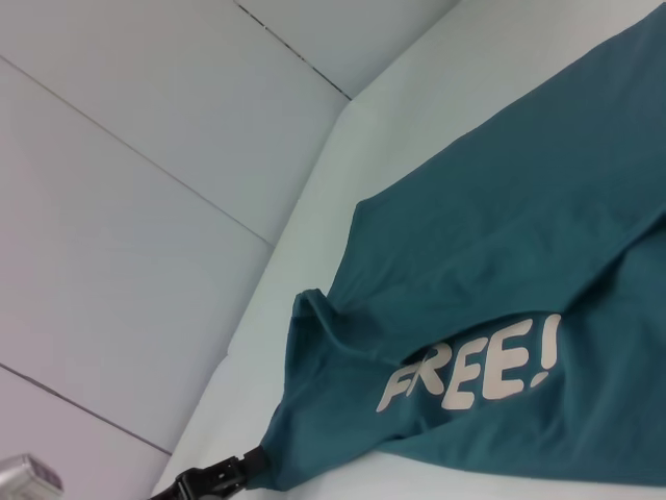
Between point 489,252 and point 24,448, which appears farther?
point 24,448

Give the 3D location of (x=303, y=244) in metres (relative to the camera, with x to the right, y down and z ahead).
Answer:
(-0.055, -0.014, 0.969)

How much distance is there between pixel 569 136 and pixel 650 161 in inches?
4.27

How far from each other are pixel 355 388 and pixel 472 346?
0.470 feet

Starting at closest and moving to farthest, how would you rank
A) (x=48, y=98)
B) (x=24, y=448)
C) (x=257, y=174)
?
(x=24, y=448) → (x=48, y=98) → (x=257, y=174)

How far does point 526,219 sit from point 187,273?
0.632 meters

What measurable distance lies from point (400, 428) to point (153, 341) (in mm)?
565

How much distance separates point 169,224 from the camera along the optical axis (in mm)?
1000

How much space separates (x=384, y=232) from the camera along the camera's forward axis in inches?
28.29

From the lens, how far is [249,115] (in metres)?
1.137

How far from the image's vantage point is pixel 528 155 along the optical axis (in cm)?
55.4

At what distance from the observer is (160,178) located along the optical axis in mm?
1014

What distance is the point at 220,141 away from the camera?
109.2 cm

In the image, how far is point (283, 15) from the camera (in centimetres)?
115.6

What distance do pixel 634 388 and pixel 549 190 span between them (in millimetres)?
210

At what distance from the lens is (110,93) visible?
1.011 m

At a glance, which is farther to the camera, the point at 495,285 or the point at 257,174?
the point at 257,174

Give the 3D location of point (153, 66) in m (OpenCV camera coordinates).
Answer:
(-0.311, -0.312, 1.062)

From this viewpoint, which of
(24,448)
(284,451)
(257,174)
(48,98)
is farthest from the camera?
(257,174)

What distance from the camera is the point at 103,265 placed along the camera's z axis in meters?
0.928

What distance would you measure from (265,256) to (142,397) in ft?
1.003

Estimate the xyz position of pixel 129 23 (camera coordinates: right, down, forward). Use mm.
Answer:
(-349, -382, 1059)

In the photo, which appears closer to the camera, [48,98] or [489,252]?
[489,252]
